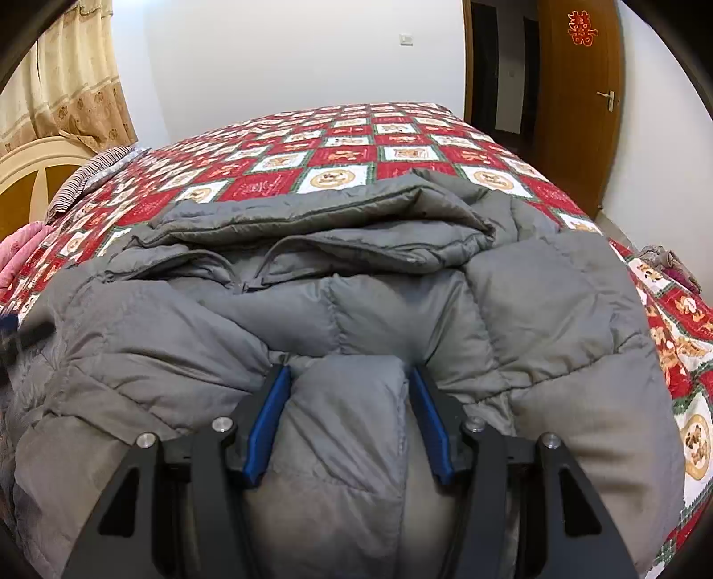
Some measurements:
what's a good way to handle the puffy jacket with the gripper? pinch a good fold of the fabric gently and lift slowly so it doesn't snag or tear.
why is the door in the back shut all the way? it isn't shut, it's open
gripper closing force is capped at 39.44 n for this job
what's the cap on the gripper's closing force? it's capped at 39.44 n.
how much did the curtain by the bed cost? can't tell that from a photo
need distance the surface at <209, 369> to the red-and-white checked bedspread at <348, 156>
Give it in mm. 353 mm.
